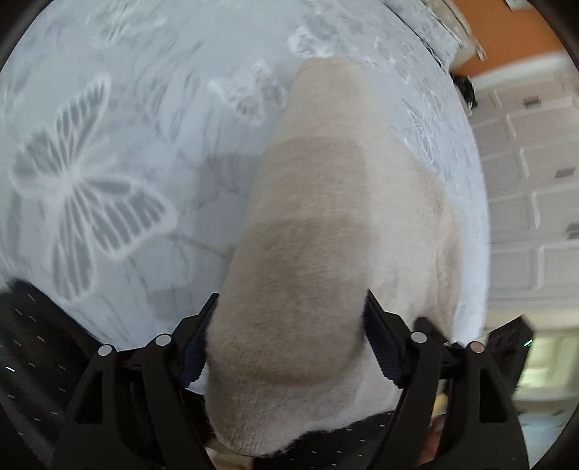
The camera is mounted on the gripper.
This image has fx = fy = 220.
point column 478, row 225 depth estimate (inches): 22.3
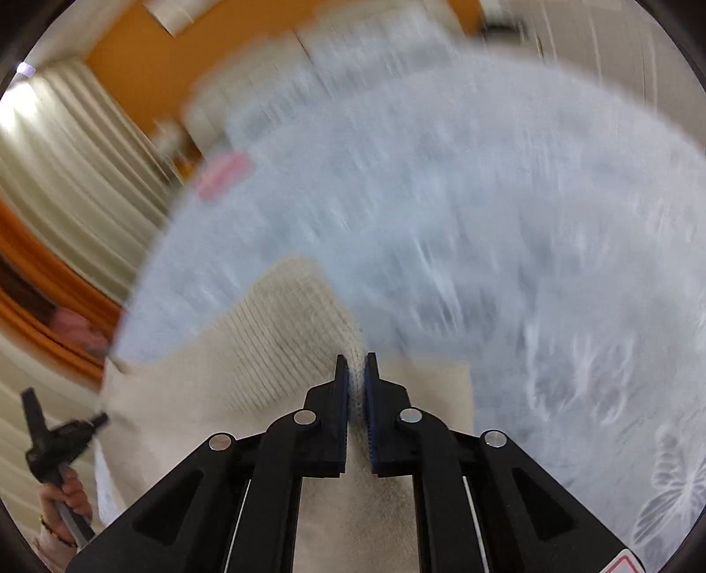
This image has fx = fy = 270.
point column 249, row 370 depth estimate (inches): 6.6
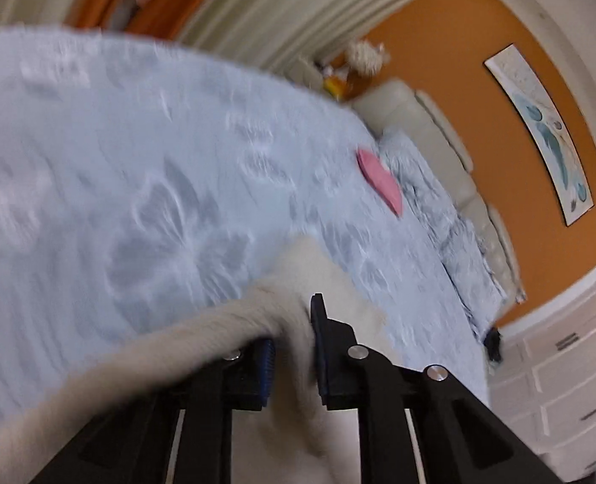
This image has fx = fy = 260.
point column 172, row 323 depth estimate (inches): 5.9
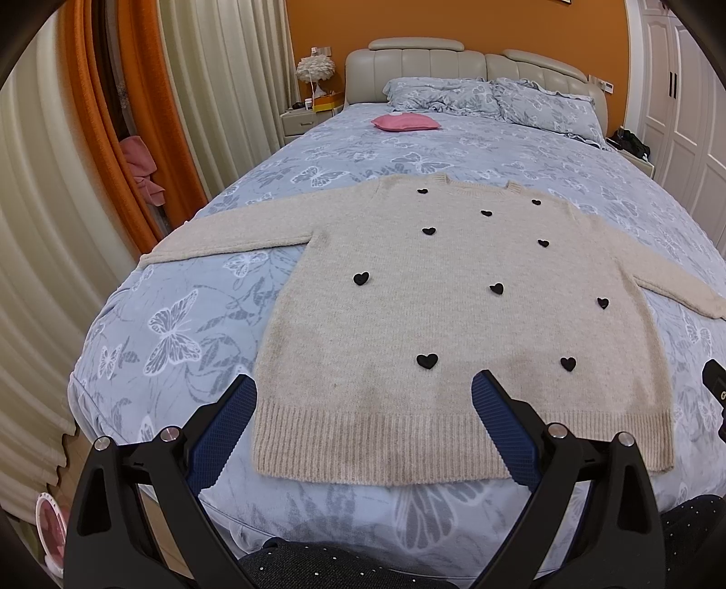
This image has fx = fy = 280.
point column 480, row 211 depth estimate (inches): 17.0
